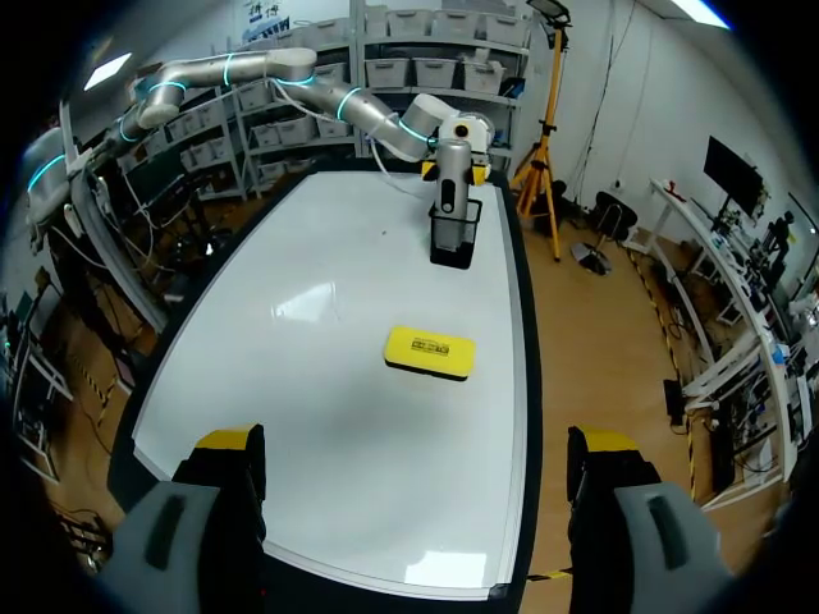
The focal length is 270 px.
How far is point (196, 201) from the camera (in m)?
1.236
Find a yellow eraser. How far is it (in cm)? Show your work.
Location: (416, 351)
Edges: (387, 344), (472, 362)
Size in pixels = √((472 − 387)² + (362 − 344)²) = 87 px
Real size ≈ 10.8 cm
Distance = focal length × real size ÷ size in pixels = 270 × 10.8 ÷ 87 = 33.5 cm
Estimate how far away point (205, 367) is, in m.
0.322
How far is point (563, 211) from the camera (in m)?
1.865
